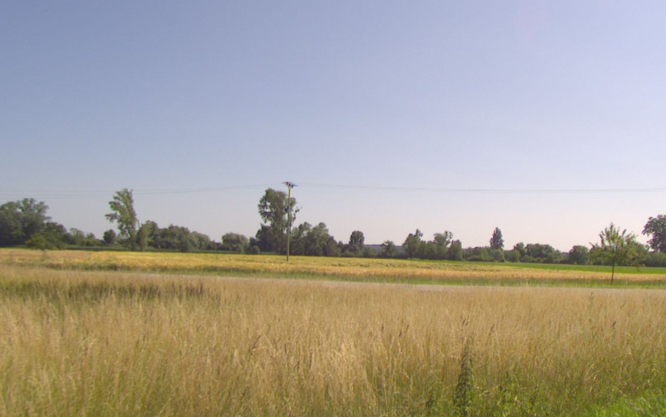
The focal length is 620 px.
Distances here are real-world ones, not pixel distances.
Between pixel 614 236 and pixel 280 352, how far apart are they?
4146cm

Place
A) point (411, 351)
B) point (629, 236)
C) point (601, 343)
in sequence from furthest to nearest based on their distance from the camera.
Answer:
point (629, 236), point (601, 343), point (411, 351)

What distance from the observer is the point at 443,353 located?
6.97m

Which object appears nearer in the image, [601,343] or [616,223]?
[601,343]

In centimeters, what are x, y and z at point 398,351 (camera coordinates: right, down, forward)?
(73, 152, 679)

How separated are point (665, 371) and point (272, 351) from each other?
16.5ft

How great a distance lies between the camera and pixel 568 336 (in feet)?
23.0

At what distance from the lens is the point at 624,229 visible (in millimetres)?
44089

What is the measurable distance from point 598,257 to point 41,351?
4524 cm

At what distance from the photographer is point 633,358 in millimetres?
7548

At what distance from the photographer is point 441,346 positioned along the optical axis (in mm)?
7211

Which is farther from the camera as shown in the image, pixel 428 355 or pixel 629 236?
pixel 629 236

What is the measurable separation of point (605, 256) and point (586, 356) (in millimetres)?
40893

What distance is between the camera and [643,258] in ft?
140

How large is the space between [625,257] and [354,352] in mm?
40844

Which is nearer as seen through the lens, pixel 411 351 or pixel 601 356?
pixel 411 351

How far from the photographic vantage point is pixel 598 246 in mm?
43865

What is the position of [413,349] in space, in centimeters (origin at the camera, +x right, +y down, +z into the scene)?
(88, 146, 664)

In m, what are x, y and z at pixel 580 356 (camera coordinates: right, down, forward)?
(3.20, 1.83, 7.81)

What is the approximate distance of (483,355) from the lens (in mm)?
7232

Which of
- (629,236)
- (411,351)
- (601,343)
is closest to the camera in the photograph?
(411,351)

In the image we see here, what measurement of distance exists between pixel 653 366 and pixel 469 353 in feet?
8.28

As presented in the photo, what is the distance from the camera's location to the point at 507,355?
6915 millimetres
